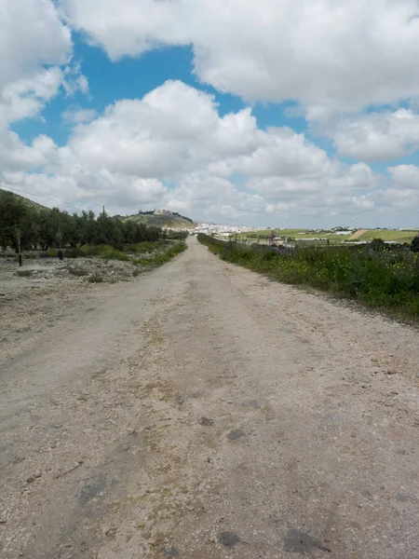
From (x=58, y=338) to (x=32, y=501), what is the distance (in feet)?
16.5

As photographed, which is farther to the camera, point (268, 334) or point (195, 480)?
point (268, 334)

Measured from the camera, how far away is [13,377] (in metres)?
5.20

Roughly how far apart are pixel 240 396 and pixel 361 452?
1.52 m

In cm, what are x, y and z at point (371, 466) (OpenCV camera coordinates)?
(128, 147, 296)

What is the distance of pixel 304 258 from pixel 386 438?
1408 centimetres

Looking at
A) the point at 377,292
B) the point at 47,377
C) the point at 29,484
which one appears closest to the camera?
the point at 29,484

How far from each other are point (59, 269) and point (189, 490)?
22.7 m

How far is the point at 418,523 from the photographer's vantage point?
238 cm

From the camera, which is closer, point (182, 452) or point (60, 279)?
point (182, 452)

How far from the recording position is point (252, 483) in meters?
2.81

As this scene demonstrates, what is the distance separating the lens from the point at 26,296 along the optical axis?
12719 mm

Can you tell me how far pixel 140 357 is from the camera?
607cm

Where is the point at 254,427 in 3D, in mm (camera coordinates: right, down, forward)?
(436, 1424, 3633)

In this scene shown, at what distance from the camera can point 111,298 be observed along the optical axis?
42.3 ft

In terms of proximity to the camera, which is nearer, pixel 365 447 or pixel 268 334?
pixel 365 447

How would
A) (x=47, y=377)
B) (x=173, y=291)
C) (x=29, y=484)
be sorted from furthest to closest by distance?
(x=173, y=291)
(x=47, y=377)
(x=29, y=484)

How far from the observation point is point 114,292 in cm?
1466

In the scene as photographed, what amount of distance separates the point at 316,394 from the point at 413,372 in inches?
62.6

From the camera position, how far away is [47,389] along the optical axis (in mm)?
4719

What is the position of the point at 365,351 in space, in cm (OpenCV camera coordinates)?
(244, 113, 588)

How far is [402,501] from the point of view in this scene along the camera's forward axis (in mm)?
2568

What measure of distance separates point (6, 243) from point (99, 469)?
4659cm
